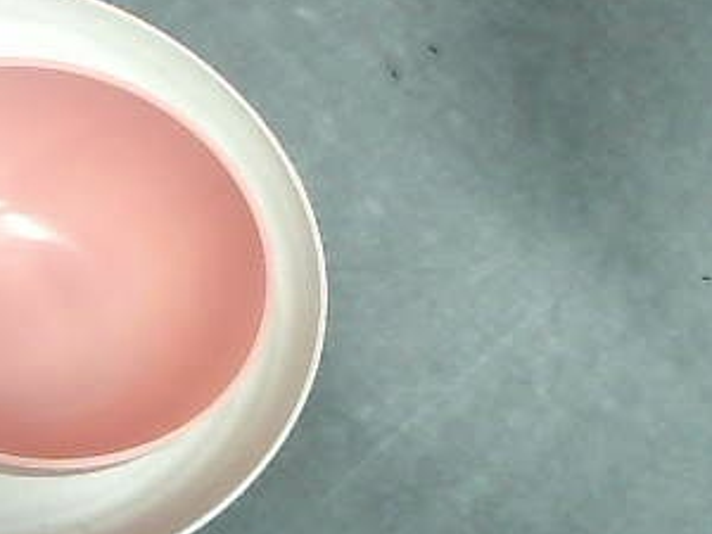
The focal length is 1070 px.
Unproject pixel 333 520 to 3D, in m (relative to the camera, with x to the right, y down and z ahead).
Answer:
(-0.008, 0.083, 0.346)

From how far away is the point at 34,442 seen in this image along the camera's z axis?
30.0 cm

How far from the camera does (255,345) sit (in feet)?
0.987

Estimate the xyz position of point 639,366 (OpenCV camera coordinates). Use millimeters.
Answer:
(112, 39, 418)

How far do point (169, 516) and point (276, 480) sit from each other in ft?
0.231

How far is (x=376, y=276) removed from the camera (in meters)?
0.393

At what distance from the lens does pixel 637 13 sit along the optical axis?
51.1 cm

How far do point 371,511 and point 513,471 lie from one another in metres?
0.058

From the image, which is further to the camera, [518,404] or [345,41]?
[345,41]

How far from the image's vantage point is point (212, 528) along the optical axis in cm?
33.3

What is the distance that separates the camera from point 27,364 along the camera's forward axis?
32.3cm

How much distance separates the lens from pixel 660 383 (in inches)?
16.47

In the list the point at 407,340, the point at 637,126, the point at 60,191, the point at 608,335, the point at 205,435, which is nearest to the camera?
the point at 205,435

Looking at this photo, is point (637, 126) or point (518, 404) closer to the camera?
point (518, 404)

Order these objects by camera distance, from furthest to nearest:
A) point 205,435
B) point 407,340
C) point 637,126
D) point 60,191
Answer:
point 637,126 → point 407,340 → point 60,191 → point 205,435

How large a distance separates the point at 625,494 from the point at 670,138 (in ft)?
0.571

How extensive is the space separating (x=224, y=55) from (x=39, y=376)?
150 mm

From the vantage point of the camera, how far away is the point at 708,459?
409mm

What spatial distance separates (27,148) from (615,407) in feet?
0.749

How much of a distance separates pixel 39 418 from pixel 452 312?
15.5 cm

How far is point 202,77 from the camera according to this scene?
1.097ft

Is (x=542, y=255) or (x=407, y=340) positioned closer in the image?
(x=407, y=340)

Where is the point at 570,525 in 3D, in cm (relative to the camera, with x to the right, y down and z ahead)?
(7.7, 9.2, 37.5)
